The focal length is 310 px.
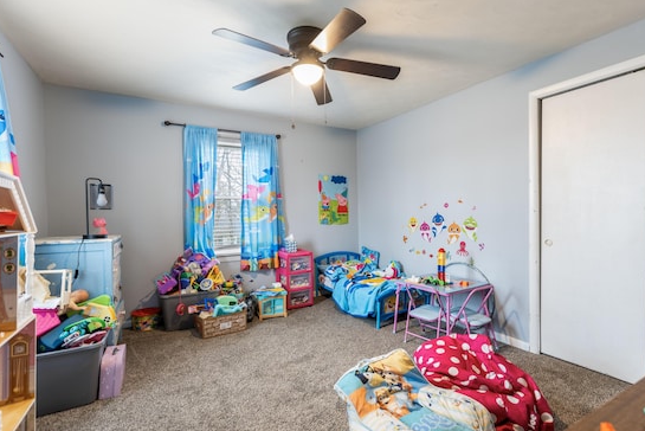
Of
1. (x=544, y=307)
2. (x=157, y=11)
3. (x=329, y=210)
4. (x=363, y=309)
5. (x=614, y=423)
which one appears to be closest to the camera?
(x=614, y=423)

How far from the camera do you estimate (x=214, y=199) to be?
382cm

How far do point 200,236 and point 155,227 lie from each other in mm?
479

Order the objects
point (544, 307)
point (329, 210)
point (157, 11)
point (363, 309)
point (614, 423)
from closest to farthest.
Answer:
1. point (614, 423)
2. point (157, 11)
3. point (544, 307)
4. point (363, 309)
5. point (329, 210)

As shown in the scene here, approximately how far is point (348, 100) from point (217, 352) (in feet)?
9.34

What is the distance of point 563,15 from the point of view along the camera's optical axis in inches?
75.6

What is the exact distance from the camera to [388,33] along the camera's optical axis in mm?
2147

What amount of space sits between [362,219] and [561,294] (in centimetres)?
273

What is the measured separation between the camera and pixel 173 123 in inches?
142

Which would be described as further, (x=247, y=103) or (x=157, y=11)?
(x=247, y=103)

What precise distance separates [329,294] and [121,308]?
8.20 ft

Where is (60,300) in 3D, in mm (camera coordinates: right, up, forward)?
(-1764, -570, 2192)

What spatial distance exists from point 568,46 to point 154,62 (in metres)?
3.30

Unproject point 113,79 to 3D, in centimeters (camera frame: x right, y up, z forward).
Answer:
(-195, 127, 297)

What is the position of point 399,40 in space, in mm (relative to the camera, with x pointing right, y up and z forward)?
(568, 1284, 2240)

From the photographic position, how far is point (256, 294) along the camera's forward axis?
12.2 ft

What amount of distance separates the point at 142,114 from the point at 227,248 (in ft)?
5.85

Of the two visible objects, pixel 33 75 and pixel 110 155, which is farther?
pixel 110 155

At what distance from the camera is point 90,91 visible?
3259 mm

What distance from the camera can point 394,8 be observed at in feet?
6.16

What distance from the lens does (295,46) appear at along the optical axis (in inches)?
81.9

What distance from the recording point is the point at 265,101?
3.48 metres

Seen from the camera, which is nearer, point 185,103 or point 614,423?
point 614,423
